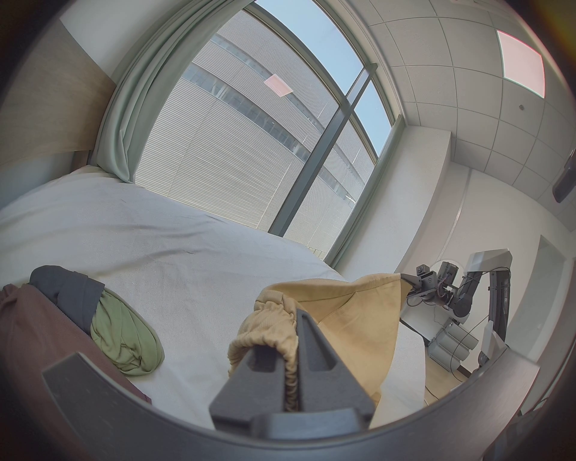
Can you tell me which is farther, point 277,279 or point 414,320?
point 414,320

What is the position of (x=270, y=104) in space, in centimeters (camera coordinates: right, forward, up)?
(-13.6, 102.2, 100.5)

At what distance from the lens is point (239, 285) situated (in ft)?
1.560

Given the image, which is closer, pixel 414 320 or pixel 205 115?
pixel 205 115

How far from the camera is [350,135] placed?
1.603 meters

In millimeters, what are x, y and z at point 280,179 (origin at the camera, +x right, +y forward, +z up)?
(-61, 1396, 482)

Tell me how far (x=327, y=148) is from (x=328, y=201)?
2.015ft

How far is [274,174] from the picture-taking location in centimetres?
133.8

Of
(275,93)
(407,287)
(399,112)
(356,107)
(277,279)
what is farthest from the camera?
(399,112)

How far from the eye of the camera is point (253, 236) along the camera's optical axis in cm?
106.2

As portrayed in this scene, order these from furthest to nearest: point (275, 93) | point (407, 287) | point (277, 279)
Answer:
point (275, 93) → point (277, 279) → point (407, 287)

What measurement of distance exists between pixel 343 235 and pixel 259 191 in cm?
131.0

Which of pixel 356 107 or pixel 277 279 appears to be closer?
pixel 277 279

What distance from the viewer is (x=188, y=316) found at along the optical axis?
26.6cm

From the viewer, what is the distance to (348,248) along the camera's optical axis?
2.103 meters

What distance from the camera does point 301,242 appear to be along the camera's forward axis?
1799 mm

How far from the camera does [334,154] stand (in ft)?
5.112

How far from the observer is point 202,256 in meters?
0.506

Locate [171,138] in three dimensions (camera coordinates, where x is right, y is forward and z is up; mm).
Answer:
(-738, 749, 586)

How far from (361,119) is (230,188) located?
179.3 centimetres

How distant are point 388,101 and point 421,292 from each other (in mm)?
2789

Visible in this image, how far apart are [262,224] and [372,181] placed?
1605 mm

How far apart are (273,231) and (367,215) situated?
1.358 meters
